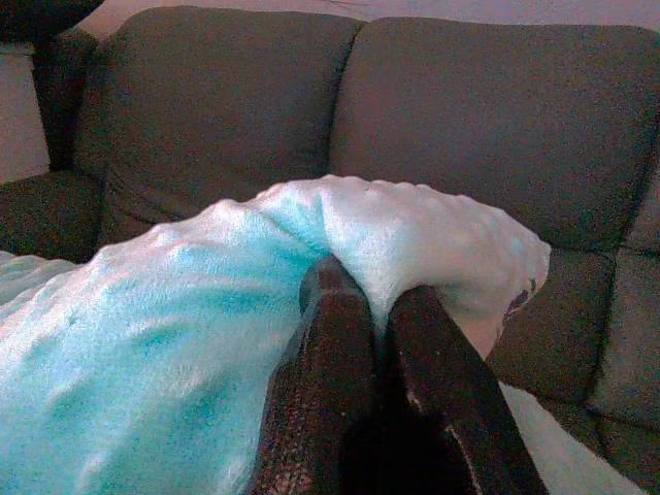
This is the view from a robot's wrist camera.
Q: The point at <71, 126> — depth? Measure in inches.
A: 33.7 inches
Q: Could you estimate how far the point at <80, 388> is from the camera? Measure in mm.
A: 79 millimeters
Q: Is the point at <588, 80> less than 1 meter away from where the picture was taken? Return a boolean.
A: true
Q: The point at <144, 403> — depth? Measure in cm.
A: 7.6 centimeters
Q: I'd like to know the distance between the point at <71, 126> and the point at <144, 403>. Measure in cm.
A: 96.9 centimeters
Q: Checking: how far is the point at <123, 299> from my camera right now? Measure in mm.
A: 94 millimeters
